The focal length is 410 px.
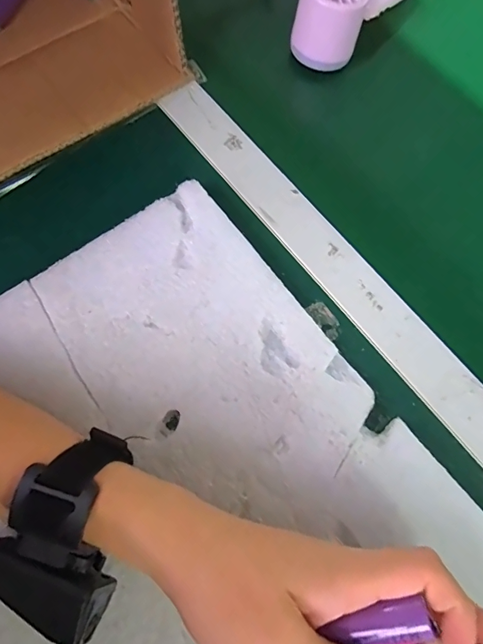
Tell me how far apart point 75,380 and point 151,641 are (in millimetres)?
153

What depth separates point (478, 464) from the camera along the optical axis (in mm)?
261

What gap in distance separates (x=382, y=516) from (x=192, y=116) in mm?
334

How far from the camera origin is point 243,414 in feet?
0.86

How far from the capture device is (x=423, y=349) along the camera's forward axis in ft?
0.94

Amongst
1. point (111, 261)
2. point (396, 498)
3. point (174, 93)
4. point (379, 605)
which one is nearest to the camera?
point (379, 605)

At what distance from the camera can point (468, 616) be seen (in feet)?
0.53

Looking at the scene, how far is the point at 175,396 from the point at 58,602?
0.12 meters

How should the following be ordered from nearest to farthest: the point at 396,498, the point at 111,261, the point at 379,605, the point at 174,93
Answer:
the point at 379,605 < the point at 396,498 < the point at 111,261 < the point at 174,93

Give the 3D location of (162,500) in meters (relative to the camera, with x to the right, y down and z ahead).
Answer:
(-0.037, 0.083, 0.193)

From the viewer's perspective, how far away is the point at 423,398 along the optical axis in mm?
275

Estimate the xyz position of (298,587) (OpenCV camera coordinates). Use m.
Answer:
(0.024, 0.109, 0.168)

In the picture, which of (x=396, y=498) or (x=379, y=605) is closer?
(x=379, y=605)

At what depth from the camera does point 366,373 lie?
280mm

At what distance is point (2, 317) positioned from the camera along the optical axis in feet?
0.92

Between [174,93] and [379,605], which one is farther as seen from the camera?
[174,93]

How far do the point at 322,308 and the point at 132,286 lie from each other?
0.14 metres

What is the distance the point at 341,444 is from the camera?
25.4 centimetres

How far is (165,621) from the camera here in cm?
23.0

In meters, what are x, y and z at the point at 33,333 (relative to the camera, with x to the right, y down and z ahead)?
(-0.137, 0.008, 0.276)

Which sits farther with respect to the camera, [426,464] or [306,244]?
[306,244]

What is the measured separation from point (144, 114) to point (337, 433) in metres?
0.30

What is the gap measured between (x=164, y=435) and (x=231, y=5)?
472 mm
